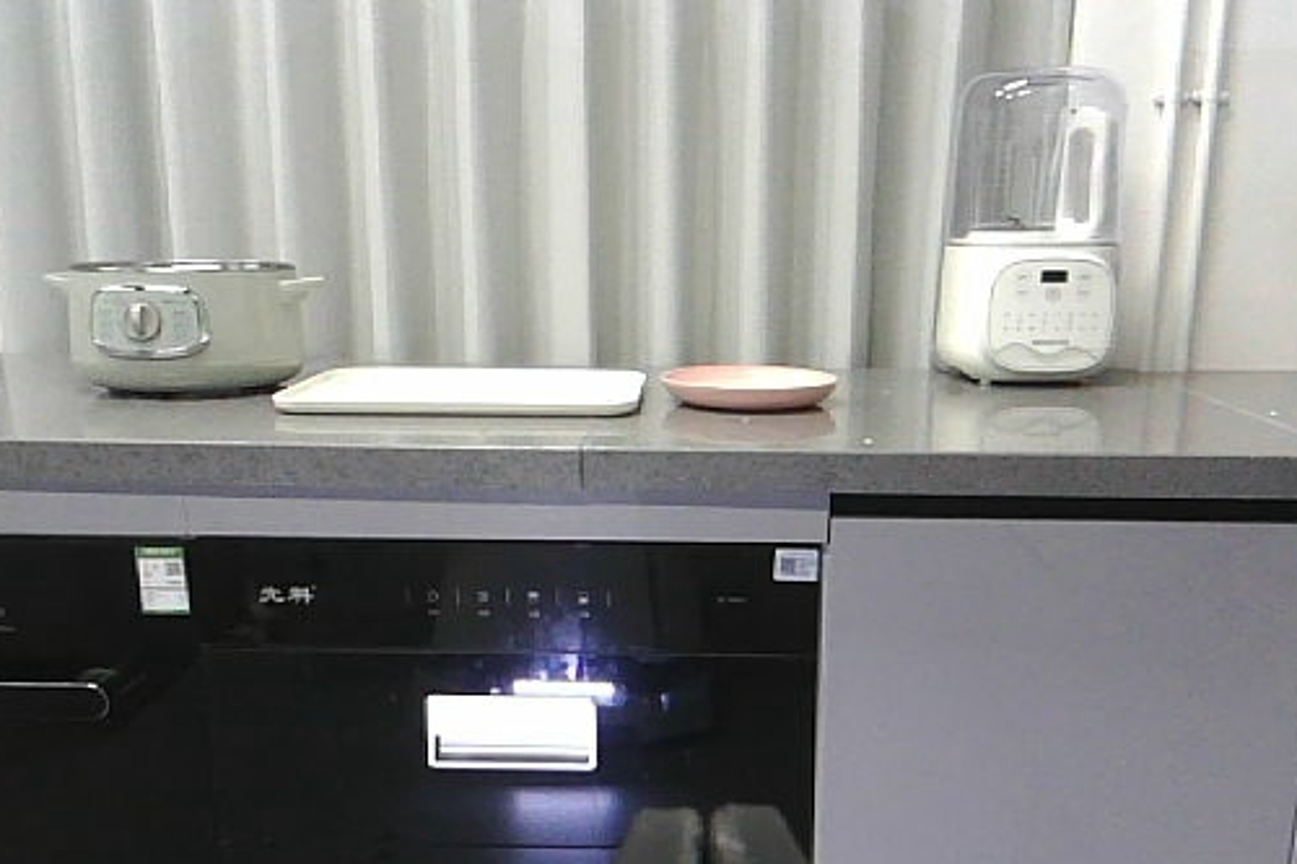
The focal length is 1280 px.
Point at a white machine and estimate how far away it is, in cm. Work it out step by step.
Location: (1025, 299)
Endpoints: (1023, 379), (1034, 70)
Size in the image = √((1034 - 1023)² + (379 - 70)²) = 309 px
True size ≈ 35.9 cm
Depth = focal length × true size / size in the image = 1280 × 35.9 / 309 = 148.7 cm
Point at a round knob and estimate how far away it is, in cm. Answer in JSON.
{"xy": [143, 323], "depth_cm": 133.2}
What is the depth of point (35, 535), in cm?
118.6
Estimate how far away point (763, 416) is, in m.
1.318
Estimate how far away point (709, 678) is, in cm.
122.1
